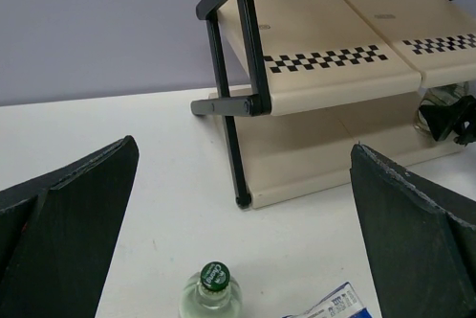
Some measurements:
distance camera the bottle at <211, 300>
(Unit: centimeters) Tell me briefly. The bottle at <211, 300> sits about 33 centimetres away.
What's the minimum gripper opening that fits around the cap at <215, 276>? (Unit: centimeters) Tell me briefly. Probably around 3 centimetres.
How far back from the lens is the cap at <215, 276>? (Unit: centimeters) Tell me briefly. Roughly 33 centimetres.
